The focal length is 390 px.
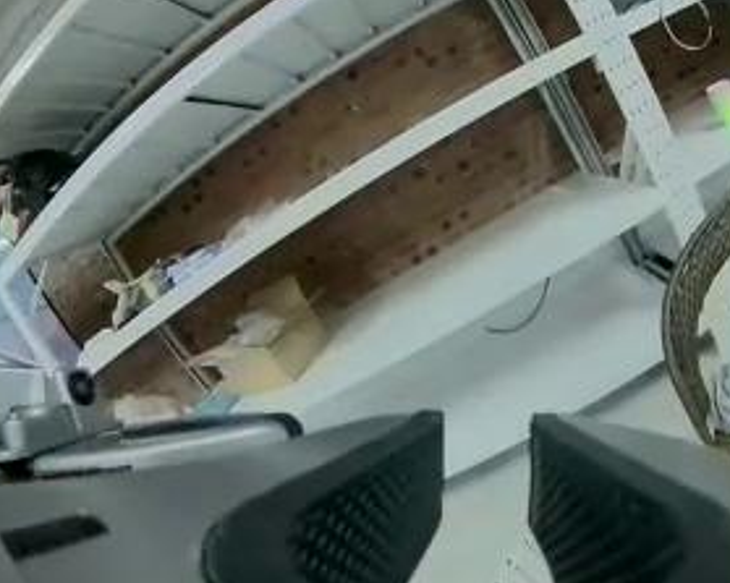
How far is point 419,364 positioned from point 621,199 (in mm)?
1112

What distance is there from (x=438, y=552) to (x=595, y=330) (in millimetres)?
855

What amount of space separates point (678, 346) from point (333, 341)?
1.070m

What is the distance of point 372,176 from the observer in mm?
869

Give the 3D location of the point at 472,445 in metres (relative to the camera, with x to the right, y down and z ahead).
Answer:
(0.301, 0.473, 1.147)

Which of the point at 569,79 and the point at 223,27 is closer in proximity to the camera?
the point at 569,79

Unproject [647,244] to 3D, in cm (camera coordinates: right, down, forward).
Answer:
(111.9, -16.2, 130.7)

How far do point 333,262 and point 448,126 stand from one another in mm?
961

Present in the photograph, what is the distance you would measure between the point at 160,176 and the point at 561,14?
1.649m

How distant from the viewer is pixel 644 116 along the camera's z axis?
0.697m

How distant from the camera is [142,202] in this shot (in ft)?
5.396

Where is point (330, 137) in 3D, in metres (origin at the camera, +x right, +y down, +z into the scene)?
(-0.150, -0.586, 1.487)

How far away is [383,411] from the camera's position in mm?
1651

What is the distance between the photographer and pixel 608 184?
3.299 ft

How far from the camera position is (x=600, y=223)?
0.839 metres

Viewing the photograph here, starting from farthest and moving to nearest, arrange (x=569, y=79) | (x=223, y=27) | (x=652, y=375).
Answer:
(x=223, y=27), (x=569, y=79), (x=652, y=375)

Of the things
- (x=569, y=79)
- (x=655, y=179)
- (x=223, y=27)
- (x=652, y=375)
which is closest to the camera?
(x=655, y=179)

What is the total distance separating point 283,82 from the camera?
1.310 metres

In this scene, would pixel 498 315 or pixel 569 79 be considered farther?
pixel 498 315

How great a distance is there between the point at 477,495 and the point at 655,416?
1.974ft

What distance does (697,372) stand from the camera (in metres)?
0.479

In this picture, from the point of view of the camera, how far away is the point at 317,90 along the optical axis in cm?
143.0

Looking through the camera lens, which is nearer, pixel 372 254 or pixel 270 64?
pixel 270 64
